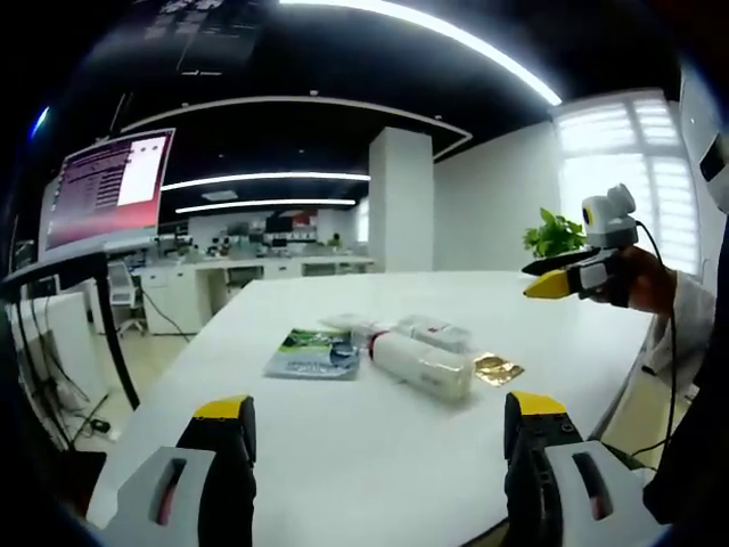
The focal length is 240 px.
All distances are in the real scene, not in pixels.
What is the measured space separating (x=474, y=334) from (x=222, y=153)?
4.357 m

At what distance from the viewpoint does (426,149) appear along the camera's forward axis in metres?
2.890

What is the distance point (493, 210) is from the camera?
9.373 ft

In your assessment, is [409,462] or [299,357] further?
[299,357]

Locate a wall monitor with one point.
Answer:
(108,188)

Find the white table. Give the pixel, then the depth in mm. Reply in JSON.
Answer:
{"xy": [376, 456], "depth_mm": 151}

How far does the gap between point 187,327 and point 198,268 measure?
0.656 meters

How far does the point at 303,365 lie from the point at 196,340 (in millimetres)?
233

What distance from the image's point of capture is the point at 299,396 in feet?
0.744

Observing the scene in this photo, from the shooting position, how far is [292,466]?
5.25 inches

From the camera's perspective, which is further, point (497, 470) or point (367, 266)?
point (367, 266)

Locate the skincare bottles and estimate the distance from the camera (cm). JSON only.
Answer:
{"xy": [422, 362], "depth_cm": 23.6}

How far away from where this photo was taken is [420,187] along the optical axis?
2950 mm

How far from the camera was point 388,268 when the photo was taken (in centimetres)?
298.8

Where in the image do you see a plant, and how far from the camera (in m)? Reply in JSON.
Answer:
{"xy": [555, 236], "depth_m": 0.873}

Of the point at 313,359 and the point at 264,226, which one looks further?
the point at 264,226

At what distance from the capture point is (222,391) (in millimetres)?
213

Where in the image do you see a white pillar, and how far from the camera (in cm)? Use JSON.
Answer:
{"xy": [401, 199], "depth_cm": 290.4}

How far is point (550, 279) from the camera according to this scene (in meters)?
0.192

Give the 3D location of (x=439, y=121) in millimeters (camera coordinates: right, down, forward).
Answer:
(823, -2174, 2521)

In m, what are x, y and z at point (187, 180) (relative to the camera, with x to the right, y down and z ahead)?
(-3.876, -2.218, 3.462)

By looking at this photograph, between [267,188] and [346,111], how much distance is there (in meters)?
3.073
